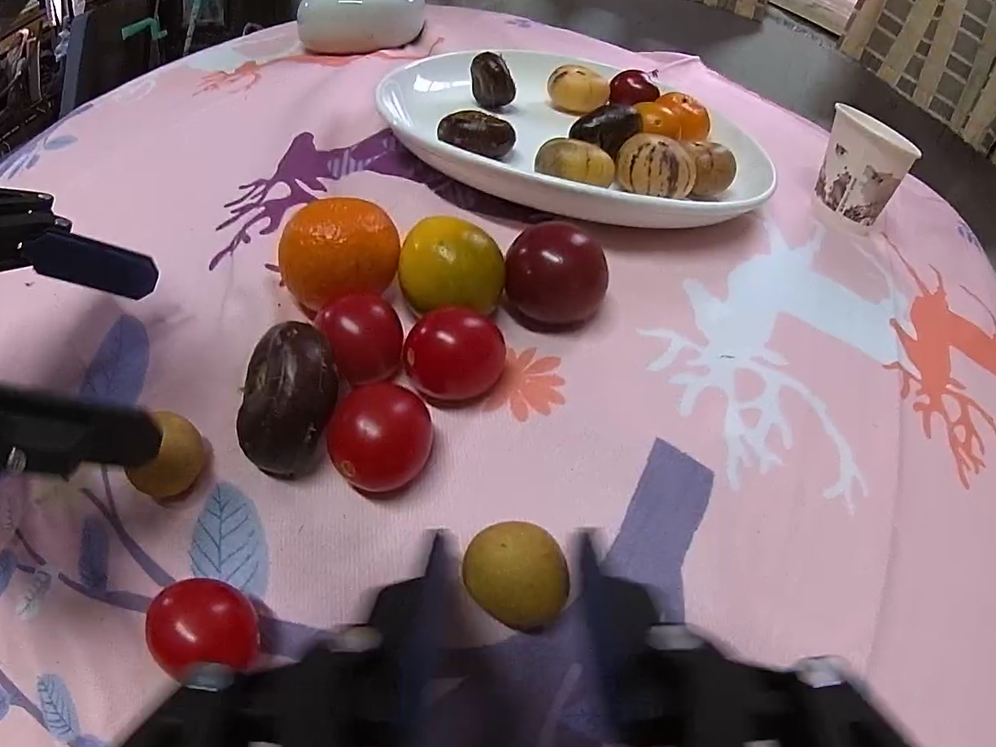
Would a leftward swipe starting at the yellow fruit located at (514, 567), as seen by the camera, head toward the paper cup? No
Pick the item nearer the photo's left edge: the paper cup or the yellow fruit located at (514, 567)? The yellow fruit
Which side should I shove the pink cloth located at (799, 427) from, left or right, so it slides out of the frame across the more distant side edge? Right
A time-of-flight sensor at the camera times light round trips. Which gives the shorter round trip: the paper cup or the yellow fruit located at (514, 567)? The yellow fruit
